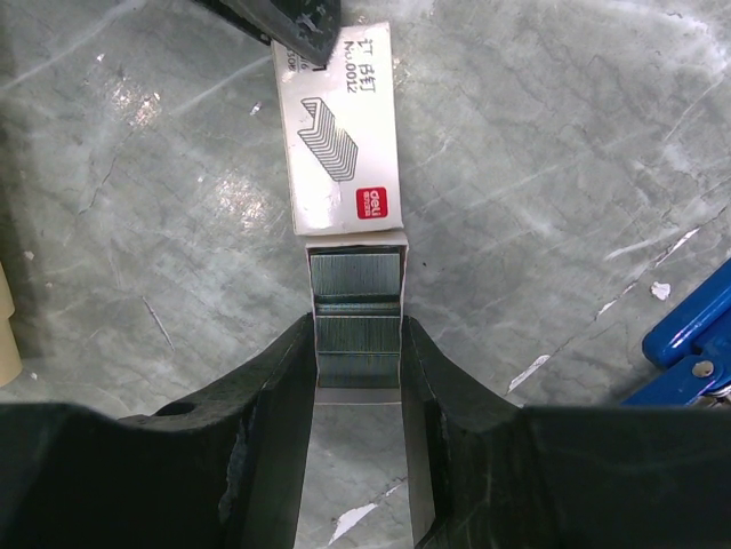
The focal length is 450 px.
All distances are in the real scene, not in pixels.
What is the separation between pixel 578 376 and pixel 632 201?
0.062 meters

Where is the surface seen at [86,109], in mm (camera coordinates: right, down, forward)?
(-87, -49, 134)

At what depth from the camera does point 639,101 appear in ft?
0.437

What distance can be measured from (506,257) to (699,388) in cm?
6.6

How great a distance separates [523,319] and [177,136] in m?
0.125

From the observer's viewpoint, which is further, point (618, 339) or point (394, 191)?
point (618, 339)

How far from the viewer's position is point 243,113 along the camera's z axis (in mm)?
134

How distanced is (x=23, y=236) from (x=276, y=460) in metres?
0.124

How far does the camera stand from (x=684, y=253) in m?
0.145

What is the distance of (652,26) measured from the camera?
0.420ft

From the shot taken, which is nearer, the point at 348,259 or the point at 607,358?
the point at 348,259

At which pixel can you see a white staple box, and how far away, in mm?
[340,127], 120 mm

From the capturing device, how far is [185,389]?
0.159 metres

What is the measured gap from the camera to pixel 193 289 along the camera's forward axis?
0.489 feet

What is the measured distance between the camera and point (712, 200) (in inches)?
5.54

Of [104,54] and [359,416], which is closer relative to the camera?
[104,54]

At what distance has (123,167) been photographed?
13.9 cm

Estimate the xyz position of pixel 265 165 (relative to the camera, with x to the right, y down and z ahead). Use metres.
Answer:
(-0.033, -0.033, 0.139)
